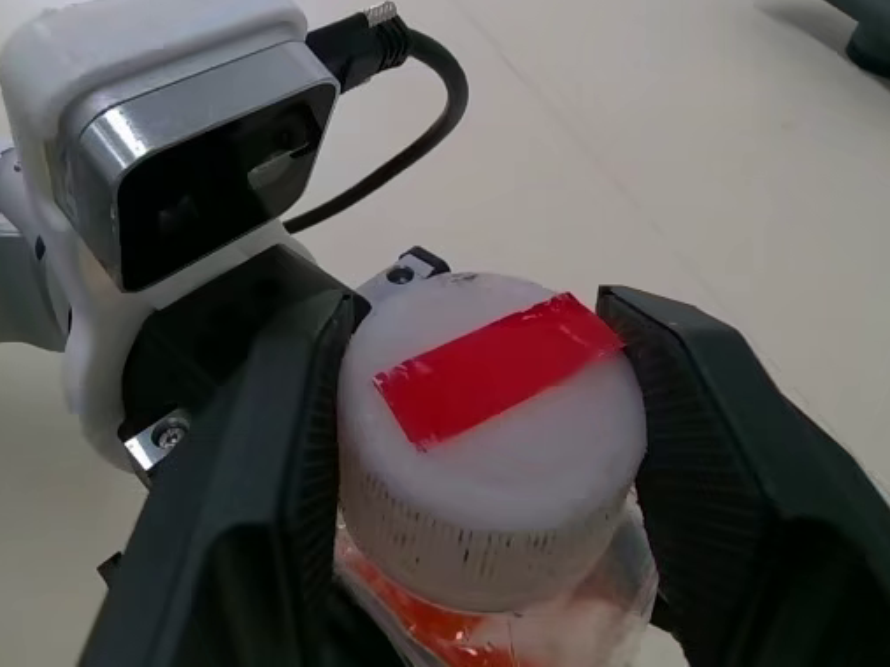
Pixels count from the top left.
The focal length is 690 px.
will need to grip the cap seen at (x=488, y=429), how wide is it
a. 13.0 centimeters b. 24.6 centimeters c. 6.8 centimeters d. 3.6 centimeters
d
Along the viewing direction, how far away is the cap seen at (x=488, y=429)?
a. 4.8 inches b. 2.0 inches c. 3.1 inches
c
